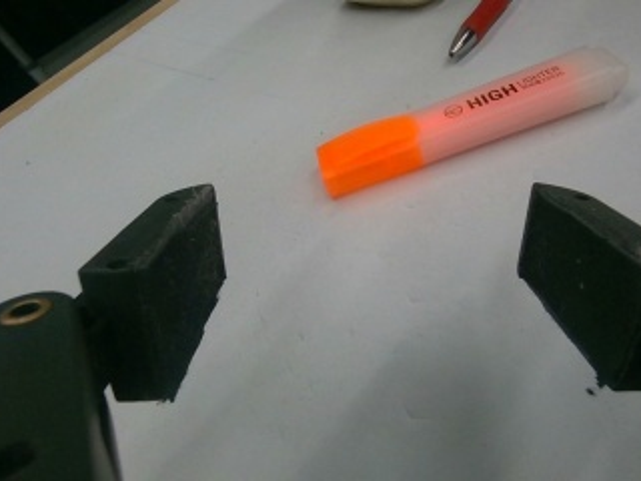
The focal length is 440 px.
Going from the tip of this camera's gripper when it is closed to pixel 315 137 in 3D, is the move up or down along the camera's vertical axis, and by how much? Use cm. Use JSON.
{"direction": "up", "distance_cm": 4.5}

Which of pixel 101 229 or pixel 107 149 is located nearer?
pixel 101 229

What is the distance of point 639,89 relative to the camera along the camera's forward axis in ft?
0.521

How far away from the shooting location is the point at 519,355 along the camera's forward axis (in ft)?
0.383

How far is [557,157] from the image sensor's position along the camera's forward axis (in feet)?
0.502

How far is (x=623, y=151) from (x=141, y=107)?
0.883 ft

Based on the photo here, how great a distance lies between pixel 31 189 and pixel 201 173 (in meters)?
0.120

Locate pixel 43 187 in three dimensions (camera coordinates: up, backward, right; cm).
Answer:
(3.1, -26.3, -16.1)

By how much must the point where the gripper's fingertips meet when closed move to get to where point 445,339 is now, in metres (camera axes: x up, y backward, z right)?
(-0.034, -0.020, 0.025)

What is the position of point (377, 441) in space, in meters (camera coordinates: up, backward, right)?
(-0.055, -0.117, 0.016)

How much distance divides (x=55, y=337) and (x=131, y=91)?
0.934 ft

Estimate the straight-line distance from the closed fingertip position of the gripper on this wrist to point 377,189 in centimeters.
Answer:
6.9

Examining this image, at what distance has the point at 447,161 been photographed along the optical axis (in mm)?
170

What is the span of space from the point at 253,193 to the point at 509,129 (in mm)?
111

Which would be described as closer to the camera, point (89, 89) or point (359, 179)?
point (359, 179)

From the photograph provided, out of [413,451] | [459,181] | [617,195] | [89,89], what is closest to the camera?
[413,451]

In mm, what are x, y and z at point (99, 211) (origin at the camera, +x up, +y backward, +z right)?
(15, -229, -112)

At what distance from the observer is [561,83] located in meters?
0.155

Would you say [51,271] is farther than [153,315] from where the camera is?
Yes

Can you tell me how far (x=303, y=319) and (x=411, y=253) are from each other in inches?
1.71

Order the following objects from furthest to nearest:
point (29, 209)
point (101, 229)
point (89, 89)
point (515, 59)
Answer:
point (89, 89) → point (29, 209) → point (101, 229) → point (515, 59)

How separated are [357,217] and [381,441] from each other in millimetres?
82

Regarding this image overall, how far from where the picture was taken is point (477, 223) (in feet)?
0.484

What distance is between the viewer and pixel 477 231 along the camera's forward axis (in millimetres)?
146

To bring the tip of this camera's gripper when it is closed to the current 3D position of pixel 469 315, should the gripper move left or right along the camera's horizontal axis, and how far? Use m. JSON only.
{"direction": "right", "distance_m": 0.033}

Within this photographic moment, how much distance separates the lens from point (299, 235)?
0.172m

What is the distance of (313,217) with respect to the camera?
176mm
